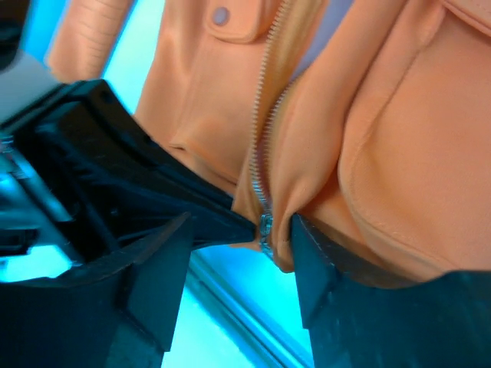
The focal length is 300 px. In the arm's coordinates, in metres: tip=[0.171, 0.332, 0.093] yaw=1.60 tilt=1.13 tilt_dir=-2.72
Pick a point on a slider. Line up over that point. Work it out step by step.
Slider: pixel (266, 227)
Spot straight below the gripper: (268, 220)
Gap right in the picture ≈ -0.007 m
Gap up in the picture ≈ -0.004 m
Picture right, in the arm's axes = (cos(yaw), sin(yaw)) = (cos(1.60), sin(1.60)) = (-0.029, 1.000)
Picture up, in the arm's axes = (-sin(yaw), cos(yaw)) = (-1.000, -0.029)
Move = gap right × picture right + gap up × picture up = -0.007 × (-0.029, 1.000) + (-0.004) × (-1.000, -0.029) = (0.004, -0.007) m
Target = tip + move = (0.171, 0.332) + (0.004, -0.007) = (0.175, 0.325) m
Length of the move = √(0.004² + (-0.007)²) = 0.008 m
Already lined up (within 0.02 m)? 0.008 < 0.02, so yes
